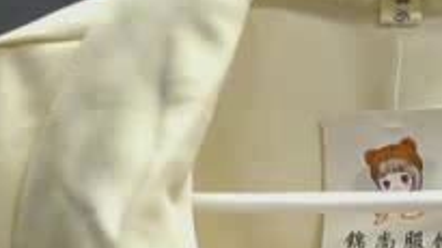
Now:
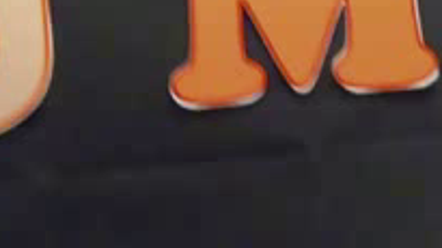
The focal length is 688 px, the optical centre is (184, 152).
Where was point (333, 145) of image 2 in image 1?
out of view
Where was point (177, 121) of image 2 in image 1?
out of view
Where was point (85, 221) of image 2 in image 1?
out of view
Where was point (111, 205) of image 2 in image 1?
out of view
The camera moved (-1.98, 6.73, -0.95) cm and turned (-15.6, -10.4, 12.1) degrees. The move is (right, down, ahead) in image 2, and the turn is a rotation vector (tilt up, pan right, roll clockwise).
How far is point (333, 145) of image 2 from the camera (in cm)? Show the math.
Match in image 1: out of view, so can't triangulate
Depth by eye ~ 78.4 cm
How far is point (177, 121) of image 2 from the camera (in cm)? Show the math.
Match in image 1: out of view, so can't triangulate
Depth by eye ~ 77.9 cm
